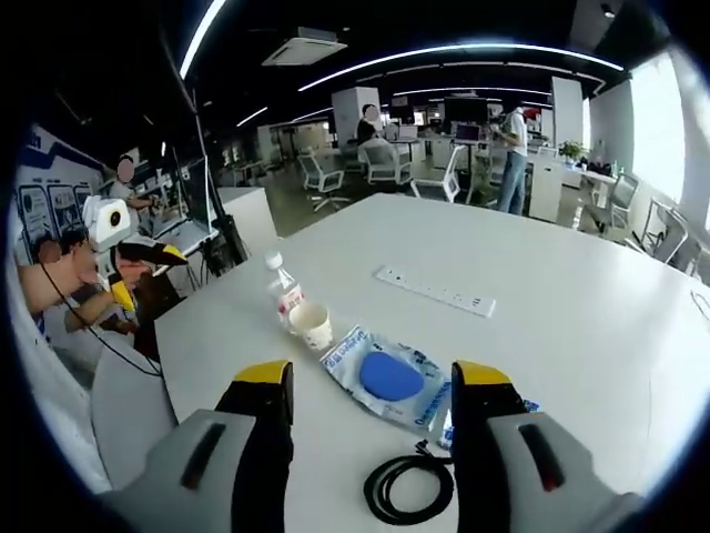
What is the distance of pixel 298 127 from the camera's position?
488.8 cm

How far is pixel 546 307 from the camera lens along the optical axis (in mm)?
403

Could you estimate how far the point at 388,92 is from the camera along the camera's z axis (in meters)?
4.897

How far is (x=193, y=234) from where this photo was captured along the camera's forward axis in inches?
25.76

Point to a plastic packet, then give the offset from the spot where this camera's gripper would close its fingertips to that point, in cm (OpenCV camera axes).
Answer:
(383, 378), offset (1.1, 13.1, 20.3)

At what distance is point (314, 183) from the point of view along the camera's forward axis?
327.0 cm

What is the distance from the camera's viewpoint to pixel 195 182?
2.154 ft

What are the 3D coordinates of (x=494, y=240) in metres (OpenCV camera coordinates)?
(0.403, -0.058, 0.676)

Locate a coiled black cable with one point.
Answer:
[405, 489]

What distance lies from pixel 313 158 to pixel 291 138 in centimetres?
270.7

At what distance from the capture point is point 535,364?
300 mm

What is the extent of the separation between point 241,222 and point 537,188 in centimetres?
334.0

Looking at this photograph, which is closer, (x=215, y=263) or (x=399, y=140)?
(x=215, y=263)

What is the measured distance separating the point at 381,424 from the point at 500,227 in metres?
0.748

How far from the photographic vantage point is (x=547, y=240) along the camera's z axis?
2.066ft

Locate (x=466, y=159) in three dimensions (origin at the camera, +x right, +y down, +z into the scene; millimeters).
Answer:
(1343, -1360, 2821)

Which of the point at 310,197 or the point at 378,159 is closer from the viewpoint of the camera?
the point at 378,159

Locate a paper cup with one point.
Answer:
[312,327]

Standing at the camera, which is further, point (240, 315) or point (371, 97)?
point (371, 97)

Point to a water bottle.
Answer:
[282, 289]

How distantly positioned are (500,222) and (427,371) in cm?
67.8
